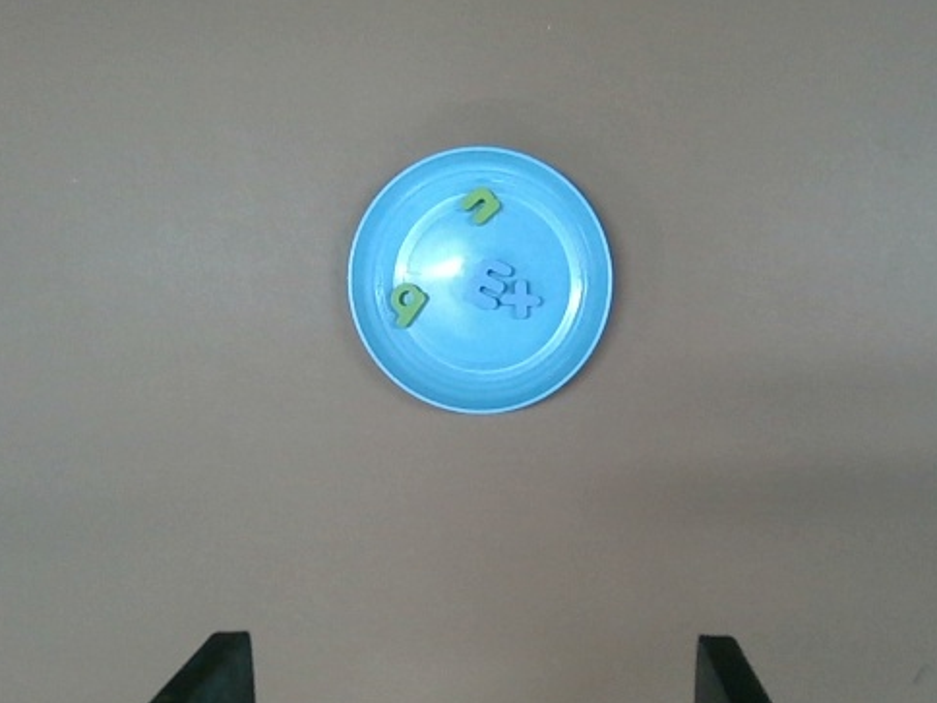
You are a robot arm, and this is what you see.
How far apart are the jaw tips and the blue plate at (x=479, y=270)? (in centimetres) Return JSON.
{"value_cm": 44.6}

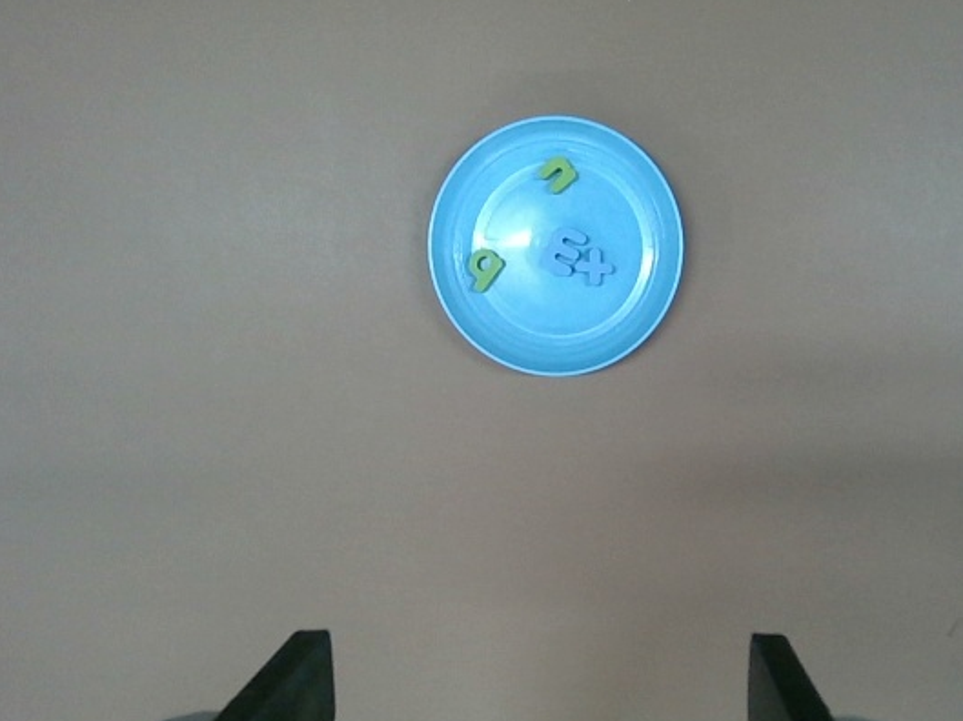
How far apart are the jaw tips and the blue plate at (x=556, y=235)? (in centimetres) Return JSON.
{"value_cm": 44.8}

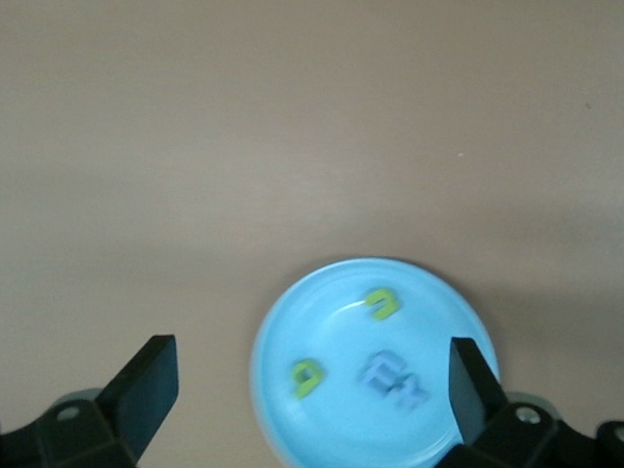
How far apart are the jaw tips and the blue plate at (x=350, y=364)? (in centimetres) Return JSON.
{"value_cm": 24.8}

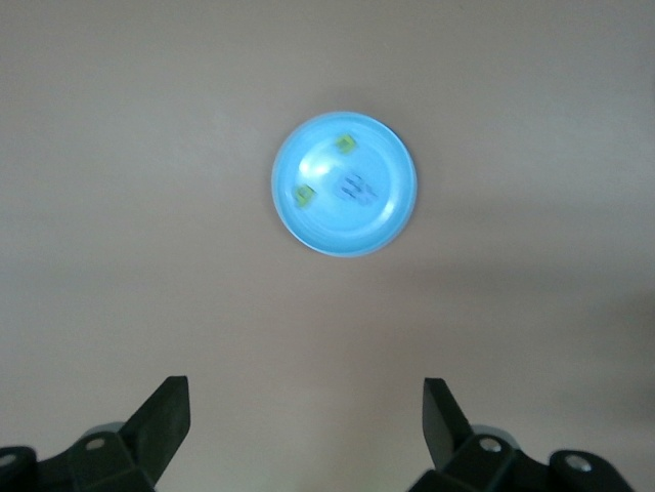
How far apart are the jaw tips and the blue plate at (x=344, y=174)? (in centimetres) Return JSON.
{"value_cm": 44.4}

